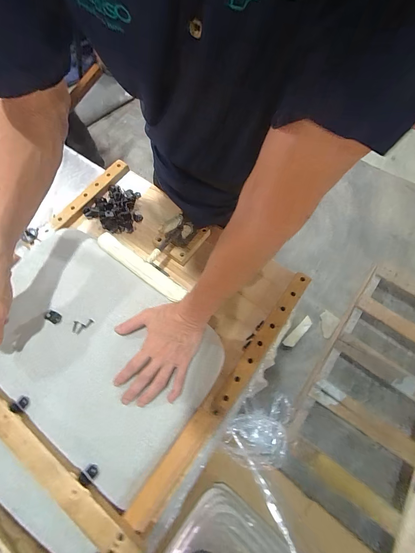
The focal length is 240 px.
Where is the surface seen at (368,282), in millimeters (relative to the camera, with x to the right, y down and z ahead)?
(804, 28, 1220)

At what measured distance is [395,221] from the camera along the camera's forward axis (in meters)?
1.403

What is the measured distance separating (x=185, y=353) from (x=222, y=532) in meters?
0.796

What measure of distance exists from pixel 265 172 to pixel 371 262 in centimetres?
135.3

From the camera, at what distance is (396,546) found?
0.805 metres

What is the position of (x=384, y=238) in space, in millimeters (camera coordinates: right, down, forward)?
(982, -213, 1359)

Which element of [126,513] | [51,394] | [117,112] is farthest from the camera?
[117,112]

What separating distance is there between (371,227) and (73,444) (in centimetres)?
163.0

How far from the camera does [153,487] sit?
0.357 meters

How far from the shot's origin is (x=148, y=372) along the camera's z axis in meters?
0.381

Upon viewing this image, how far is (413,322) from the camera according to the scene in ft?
3.931

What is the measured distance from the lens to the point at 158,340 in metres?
0.388

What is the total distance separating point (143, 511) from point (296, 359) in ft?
3.218

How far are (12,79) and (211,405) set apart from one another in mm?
522

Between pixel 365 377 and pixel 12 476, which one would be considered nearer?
pixel 12 476

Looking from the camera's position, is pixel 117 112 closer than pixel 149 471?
No

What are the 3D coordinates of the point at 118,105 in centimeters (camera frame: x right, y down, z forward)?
(-63.2, -121.2, 173.4)

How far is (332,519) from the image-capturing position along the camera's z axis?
924 millimetres

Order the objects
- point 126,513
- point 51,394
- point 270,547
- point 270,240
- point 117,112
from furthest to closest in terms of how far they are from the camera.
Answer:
1. point 117,112
2. point 270,547
3. point 51,394
4. point 126,513
5. point 270,240

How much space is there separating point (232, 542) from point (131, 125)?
2.140 m

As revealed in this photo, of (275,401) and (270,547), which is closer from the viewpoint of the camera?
(270,547)

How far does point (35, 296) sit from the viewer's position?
1.448 feet

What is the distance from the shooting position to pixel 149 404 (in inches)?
15.27
